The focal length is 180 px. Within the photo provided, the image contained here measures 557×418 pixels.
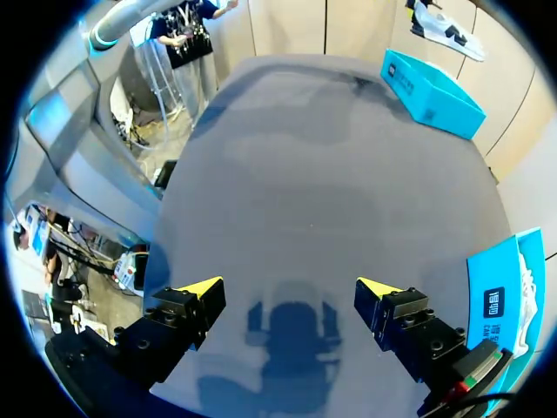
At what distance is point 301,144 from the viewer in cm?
36.4

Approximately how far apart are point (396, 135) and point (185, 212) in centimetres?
51.2

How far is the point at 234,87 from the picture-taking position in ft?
1.667

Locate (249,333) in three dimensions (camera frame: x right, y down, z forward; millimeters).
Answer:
(-60, 175, 222)

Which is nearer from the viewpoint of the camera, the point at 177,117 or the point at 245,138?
the point at 245,138

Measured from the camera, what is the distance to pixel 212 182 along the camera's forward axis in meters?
0.335

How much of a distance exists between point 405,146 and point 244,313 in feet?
1.578

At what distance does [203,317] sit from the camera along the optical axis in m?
0.078

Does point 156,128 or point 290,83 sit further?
point 156,128

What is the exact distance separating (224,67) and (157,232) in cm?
218.3

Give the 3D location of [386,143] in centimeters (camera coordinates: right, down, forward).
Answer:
(22.6, -16.6, 36.3)

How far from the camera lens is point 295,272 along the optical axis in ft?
0.853

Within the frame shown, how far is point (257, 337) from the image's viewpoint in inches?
8.65

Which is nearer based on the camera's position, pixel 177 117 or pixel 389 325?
pixel 389 325

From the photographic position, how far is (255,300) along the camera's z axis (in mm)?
244

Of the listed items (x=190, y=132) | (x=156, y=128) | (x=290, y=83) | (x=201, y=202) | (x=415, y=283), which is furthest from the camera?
(x=156, y=128)

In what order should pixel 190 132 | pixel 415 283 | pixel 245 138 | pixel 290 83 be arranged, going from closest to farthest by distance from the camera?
pixel 415 283 < pixel 245 138 < pixel 290 83 < pixel 190 132

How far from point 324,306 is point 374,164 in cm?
28.3

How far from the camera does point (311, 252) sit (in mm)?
271

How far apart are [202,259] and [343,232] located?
234mm

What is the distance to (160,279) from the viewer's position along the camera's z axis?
0.257 meters

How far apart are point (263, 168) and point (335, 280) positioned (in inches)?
9.36

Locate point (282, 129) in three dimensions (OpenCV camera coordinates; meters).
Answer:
(-0.018, -0.194, 0.388)
